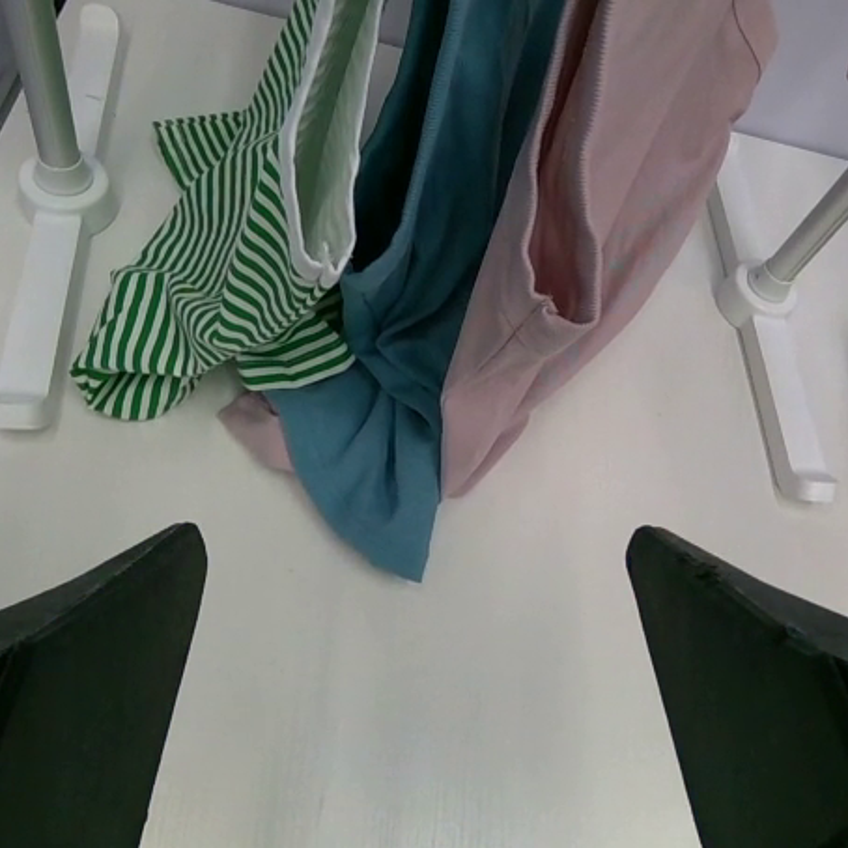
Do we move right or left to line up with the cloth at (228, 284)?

left

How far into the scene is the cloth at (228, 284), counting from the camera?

about 32.0 centimeters

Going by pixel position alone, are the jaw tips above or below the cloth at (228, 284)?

below

